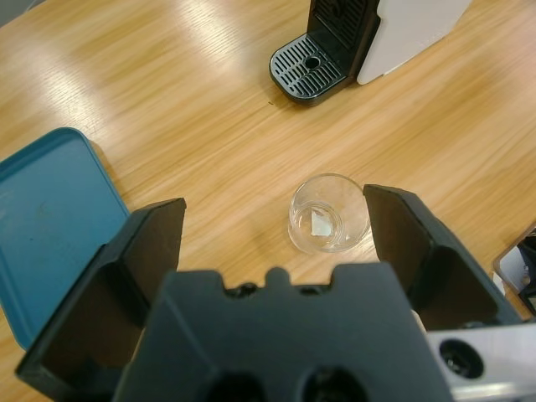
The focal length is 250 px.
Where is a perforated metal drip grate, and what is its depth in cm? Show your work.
Location: (302, 69)
Edges: (281, 87), (325, 53)
Size in the image = √((325 − 281)² + (87 − 53)²) = 56 px
Actual size ≈ 7.4 cm
Distance from the camera = focal length × actual size ÷ size in the image = 250 × 7.4 ÷ 56 = 33.0 cm
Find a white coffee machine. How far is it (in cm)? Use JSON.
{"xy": [356, 39], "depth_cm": 26.6}
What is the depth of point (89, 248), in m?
0.291
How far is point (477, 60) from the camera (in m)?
0.350
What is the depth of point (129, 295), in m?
0.080
